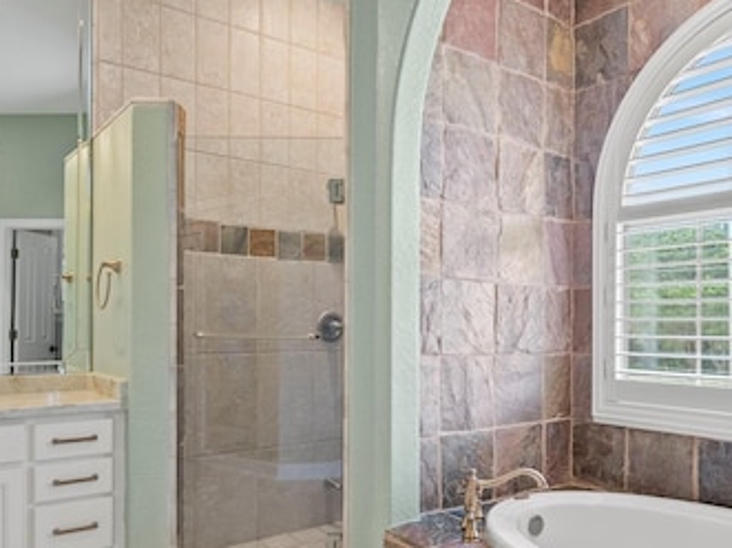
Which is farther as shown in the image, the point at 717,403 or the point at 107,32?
the point at 107,32

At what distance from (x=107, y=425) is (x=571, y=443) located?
1889mm

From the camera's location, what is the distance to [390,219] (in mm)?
2241

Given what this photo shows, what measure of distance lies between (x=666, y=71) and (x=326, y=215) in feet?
4.73

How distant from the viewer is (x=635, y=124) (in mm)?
2649

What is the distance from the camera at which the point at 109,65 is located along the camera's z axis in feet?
9.43

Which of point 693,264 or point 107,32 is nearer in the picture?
point 693,264

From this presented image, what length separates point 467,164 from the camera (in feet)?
8.35

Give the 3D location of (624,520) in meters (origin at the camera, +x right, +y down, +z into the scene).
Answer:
(0.95, 0.90, 2.30)

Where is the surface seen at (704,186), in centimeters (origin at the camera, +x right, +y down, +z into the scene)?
(127, -32, 240)

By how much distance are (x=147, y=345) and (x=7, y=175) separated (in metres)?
0.92

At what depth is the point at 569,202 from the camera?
2.88m

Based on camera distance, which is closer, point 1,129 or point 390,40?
point 390,40

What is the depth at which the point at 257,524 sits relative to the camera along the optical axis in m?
2.55

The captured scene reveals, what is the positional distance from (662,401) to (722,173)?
2.92 feet

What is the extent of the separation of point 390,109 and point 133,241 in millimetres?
1028

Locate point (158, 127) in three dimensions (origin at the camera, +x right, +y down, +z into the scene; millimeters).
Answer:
(-734, -520, 2457)

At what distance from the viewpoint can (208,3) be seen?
3.12m

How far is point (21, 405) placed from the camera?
90.7 inches

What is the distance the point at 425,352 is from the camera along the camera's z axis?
236 cm

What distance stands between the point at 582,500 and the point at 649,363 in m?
0.62
